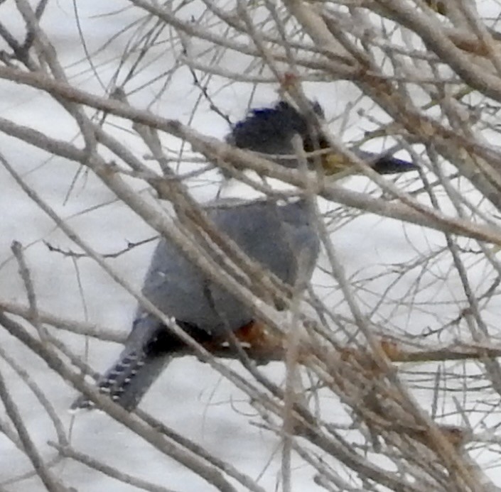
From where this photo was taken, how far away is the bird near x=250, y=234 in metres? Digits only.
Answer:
1.22
